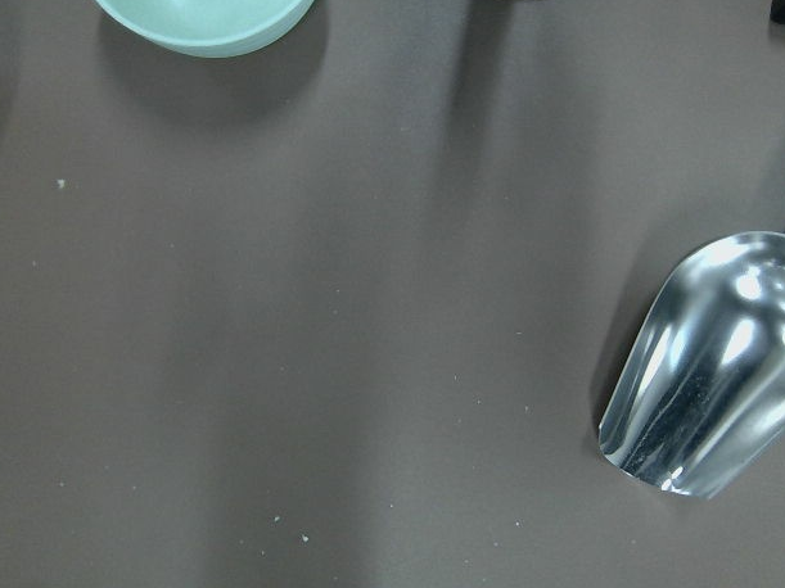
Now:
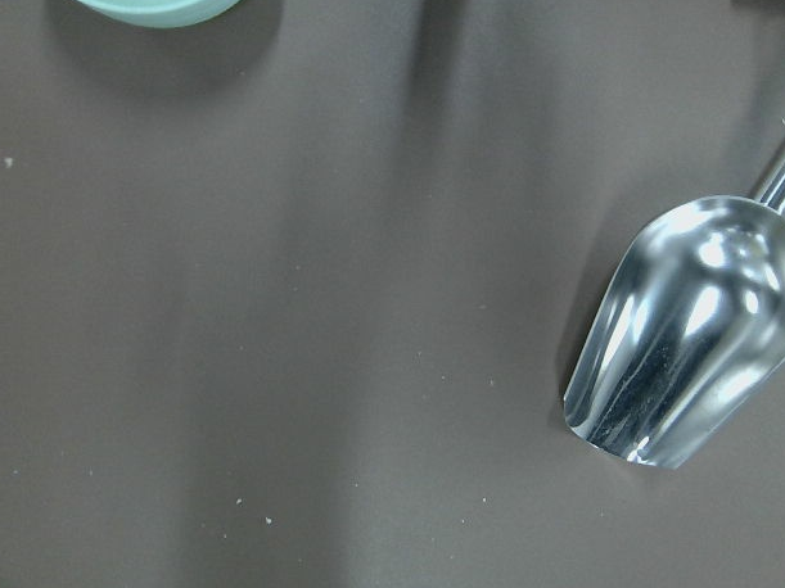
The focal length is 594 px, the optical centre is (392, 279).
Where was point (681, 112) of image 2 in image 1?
[718, 144]
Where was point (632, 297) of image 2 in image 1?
[669, 326]
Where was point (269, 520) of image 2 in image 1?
[305, 538]
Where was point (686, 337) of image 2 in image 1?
[721, 367]
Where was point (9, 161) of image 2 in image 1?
[61, 182]
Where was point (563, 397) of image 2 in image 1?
[598, 425]
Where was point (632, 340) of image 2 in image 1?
[668, 370]
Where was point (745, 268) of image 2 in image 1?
[782, 302]
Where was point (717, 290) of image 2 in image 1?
[753, 322]
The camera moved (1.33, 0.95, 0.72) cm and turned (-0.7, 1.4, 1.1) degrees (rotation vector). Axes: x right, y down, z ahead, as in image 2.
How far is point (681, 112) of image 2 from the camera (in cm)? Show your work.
In image 1: (718, 144)
Lens distortion: small
With the camera's turn undone = (718, 144) rotated by (0.7, -1.4, -1.1) degrees = (698, 132)
Parallax in y = 132 - 112 = 20 px
Pixels from centre = 132 - 279 = -147 px
Depth = (focal length * move down - pixels from centre * move ahead) / parallax = (594 * 0.95 - (-147) * 0.72) / 20 = (564.3 - (-105.84)) / 20 = 670.14 / 20 = 33.5 cm
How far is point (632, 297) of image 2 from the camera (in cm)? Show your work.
In image 1: (669, 326)
Lens distortion: small
With the camera's turn undone = (669, 326) rotated by (0.7, -1.4, -1.1) degrees = (652, 313)
Parallax in x = 652 - 632 = 20 px
Pixels from centre = 652 - 392 = 260 px
Depth = (focal length * move right - pixels from centre * move ahead) / parallax = (594 * 1.33 - 260 * 0.72) / 20 = (790.02 - 187.2) / 20 = 602.82 / 20 = 30.1 cm
